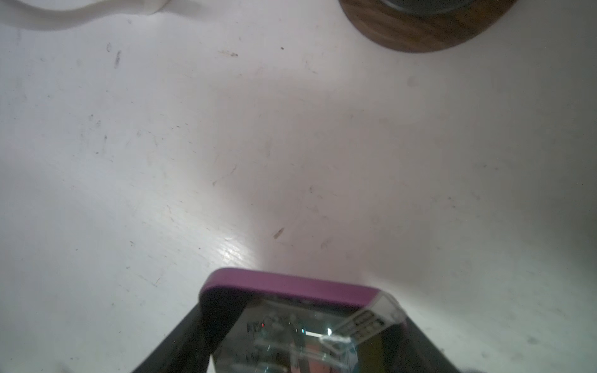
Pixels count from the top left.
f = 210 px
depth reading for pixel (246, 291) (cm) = 7.0
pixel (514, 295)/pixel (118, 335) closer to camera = pixel (514, 295)
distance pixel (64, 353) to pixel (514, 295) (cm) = 31.7
